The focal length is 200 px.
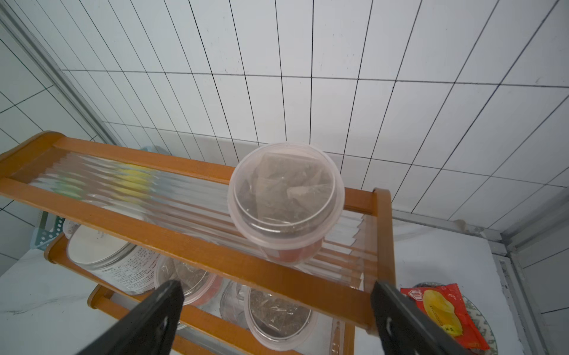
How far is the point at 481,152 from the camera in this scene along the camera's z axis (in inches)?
13.68

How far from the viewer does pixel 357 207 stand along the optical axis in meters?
0.187

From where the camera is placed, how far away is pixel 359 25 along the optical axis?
28.6 cm

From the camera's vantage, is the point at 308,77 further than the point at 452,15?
Yes

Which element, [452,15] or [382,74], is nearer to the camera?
[452,15]

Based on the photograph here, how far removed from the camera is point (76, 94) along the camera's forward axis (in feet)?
2.050

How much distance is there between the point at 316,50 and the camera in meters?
0.325

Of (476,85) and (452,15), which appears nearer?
(452,15)

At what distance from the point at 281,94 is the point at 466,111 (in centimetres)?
30.8

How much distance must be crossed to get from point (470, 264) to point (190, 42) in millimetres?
703

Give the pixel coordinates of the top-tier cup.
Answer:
(289, 245)

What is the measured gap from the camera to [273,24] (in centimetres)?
32.0

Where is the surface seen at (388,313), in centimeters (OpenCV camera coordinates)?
(4.8, 5.5, 8.5)

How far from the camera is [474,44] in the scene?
258 mm

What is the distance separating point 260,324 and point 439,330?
17.8 cm

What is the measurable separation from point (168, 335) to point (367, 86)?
38.2 centimetres

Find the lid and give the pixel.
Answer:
(283,181)

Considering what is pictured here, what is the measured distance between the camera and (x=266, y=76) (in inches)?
15.17

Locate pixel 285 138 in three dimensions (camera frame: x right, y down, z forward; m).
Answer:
(0.019, -0.088, 0.476)
